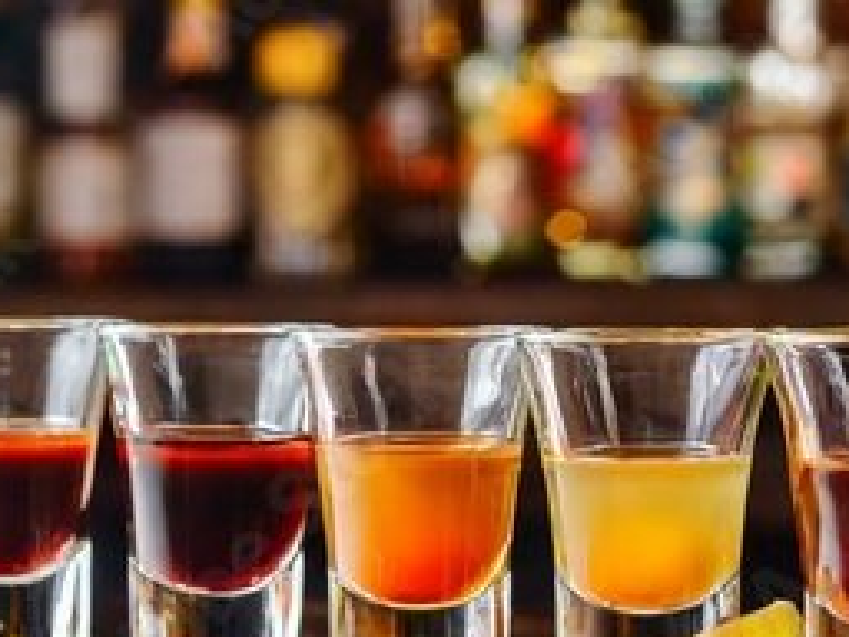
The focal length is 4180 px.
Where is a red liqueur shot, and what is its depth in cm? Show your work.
Position in the image: (217, 502)
Opposite edges: (130, 509), (313, 495)
Size in pixels = √((313 − 130)² + (509 − 495)²) = 184 px
Actual size ≈ 3.4 cm
Depth = focal length × actual size ÷ size in pixels = 4180 × 3.4 ÷ 184 = 77.2 cm
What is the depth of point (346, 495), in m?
0.753
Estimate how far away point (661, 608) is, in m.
0.737
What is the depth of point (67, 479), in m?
0.806
